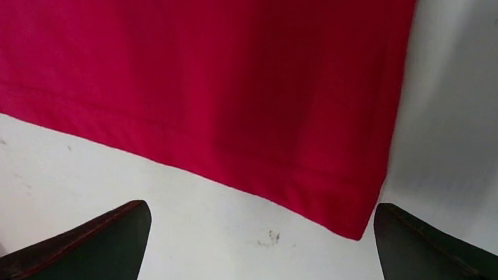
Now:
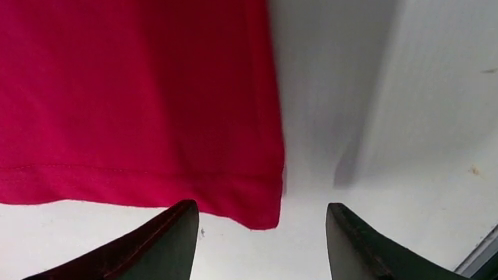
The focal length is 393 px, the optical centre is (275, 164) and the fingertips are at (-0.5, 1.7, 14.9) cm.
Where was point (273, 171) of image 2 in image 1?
[373, 179]
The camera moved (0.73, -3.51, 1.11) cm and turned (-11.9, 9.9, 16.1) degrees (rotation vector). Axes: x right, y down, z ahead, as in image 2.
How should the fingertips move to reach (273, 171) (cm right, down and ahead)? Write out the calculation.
Match in image 1: (373, 179)
Lens distortion: small
Corrected for the turn = (373, 179) rotated by (11.9, -9.9, -16.1) degrees = (294, 80)
Parallax in y = 80 - 171 = -91 px
Pixels from centre = 80 - 164 = -84 px
Depth = (focal length × move down - pixels from centre × move ahead) / parallax = (393 × (-3.51) - (-84) × 1.11) / (-91) = (-1379.43 - (-93.24)) / (-91) = -1286.19 / (-91) = 14.1 cm
Right of the camera = (x - centre x) × depth / focal length = (273 - 275) × 14.1 / 393 = -0.1 cm
Down from the camera = (y - centre y) × depth / focal length = (171 - 164) × 14.1 / 393 = 0.3 cm
From the fingertips = (right, down, depth) - fingertips = (-0.1, 0.3, 14.1) - (-0.5, 1.7, 14.9) = (0.4, -1.4, -0.8) cm
Between the fingers? maybe
